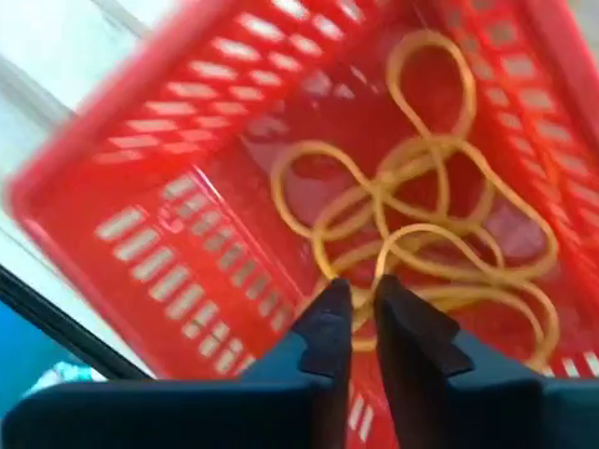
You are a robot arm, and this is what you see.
up or down in the cam view to aim at the red basket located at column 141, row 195 -> up
Tell me how much farther the gripper must advance to line up with the red basket. Use mm. Number only. -> 17
what sideways move puts the gripper in line with the red basket, in mm? Number only. Count right as positive. -> -65
